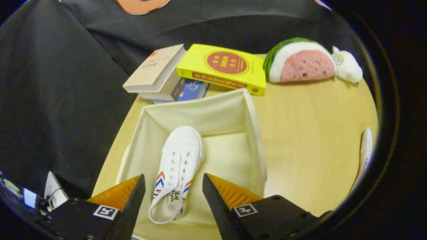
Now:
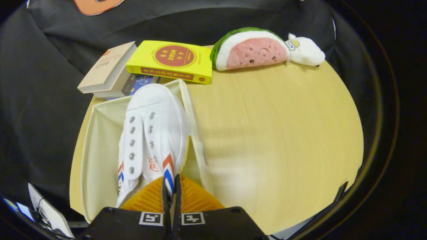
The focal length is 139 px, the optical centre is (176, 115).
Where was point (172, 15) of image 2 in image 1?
[220, 19]
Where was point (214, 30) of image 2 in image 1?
[260, 37]
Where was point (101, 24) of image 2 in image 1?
[147, 24]
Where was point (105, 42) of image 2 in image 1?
[151, 43]
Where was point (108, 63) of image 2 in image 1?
[157, 65]
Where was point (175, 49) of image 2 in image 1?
[227, 55]
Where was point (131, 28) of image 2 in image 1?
[178, 30]
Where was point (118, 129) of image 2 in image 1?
[164, 133]
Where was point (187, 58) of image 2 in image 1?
[240, 66]
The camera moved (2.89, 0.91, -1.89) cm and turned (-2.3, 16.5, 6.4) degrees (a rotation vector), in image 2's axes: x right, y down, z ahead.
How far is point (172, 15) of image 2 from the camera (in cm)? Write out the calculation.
Same point in image 1: (220, 19)
Lens distortion: too large to triangulate
Depth by eye ≈ 46.4 cm
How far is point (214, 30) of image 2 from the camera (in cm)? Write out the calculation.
Same point in image 1: (260, 37)
Lens distortion: too large to triangulate
Depth by eye ≈ 51.9 cm
